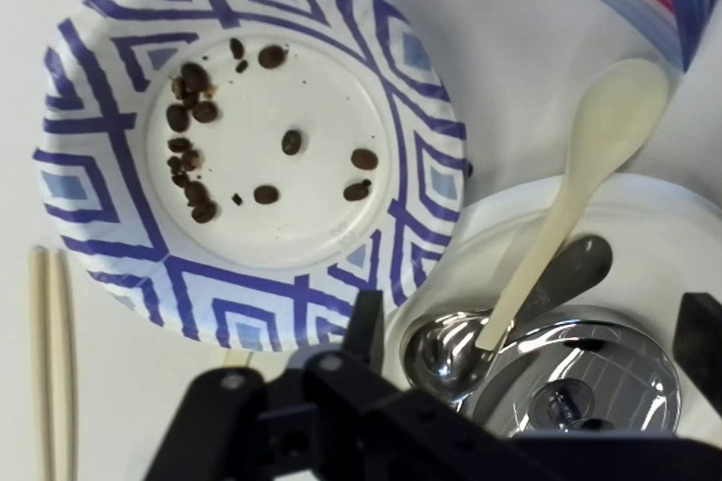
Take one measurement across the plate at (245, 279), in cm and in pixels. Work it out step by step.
Actual size: about 14.4 cm
Opposite edges: (39, 169), (465, 169)
Apparent size = 465 - 39 = 426 px
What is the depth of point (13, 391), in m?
0.262
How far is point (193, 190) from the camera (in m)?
0.224
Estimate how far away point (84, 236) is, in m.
0.194
